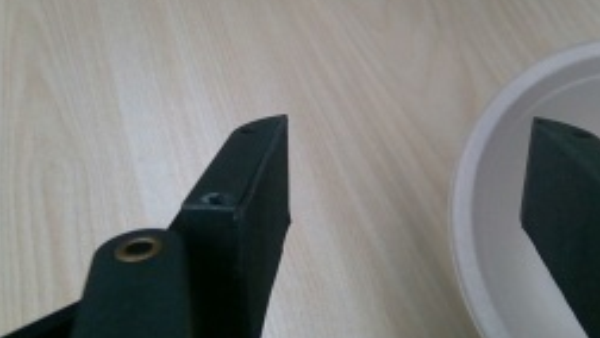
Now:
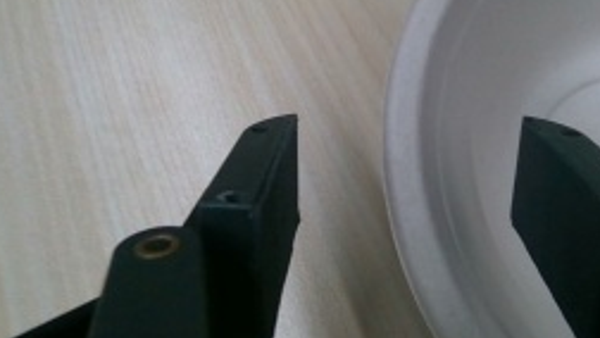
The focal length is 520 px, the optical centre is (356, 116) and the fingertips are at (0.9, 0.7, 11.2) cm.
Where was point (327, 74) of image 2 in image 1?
[397, 181]
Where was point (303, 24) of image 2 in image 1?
[378, 145]
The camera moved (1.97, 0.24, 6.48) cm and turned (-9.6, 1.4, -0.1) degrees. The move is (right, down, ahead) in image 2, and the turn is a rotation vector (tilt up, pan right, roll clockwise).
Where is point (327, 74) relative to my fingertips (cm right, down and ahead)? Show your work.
In image 1: (397, 181)
Lens distortion: small
Corrected for the turn = (397, 181) rotated by (9.6, -1.4, 0.1) degrees = (384, 94)
Shift in x = 384 - 327 = 57 px
Pixels from centre = 384 - 356 = 28 px
Depth = (focal length * move right - pixels from centre * move ahead) / shift = (520 * 1.97 - 28 * 6.48) / 57 = (1024.4 - 181.44) / 57 = 842.96 / 57 = 14.8 cm
Right of the camera = (x - centre x) * depth / focal length = (327 - 356) * 14.8 / 520 = -0.8 cm
Down from the camera = (y - centre y) * depth / focal length = (74 - 116) * 14.8 / 520 = -1.2 cm
From the fingertips = (right, down, depth) - fingertips = (-0.8, -1.2, 14.8) - (0.9, 0.7, 11.2) = (-1.7, -1.9, 3.6) cm
Between the fingers? no
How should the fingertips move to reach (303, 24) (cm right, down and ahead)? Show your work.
In image 1: (378, 145)
Lens distortion: small
Corrected for the turn = (378, 145) rotated by (9.6, -1.4, 0.1) degrees = (365, 58)
Shift in x = 365 - 303 = 62 px
Pixels from centre = 365 - 356 = 9 px
Depth = (focal length * move right - pixels from centre * move ahead) / shift = (520 * 1.97 - 9 * 6.48) / 62 = (1024.4 - 58.32) / 62 = 966.08 / 62 = 15.6 cm
Right of the camera = (x - centre x) * depth / focal length = (303 - 356) * 15.6 / 520 = -1.6 cm
Down from the camera = (y - centre y) * depth / focal length = (24 - 116) * 15.6 / 520 = -2.8 cm
From the fingertips = (right, down, depth) - fingertips = (-1.6, -2.8, 15.6) - (0.9, 0.7, 11.2) = (-2.5, -3.5, 4.4) cm
Between the fingers? no
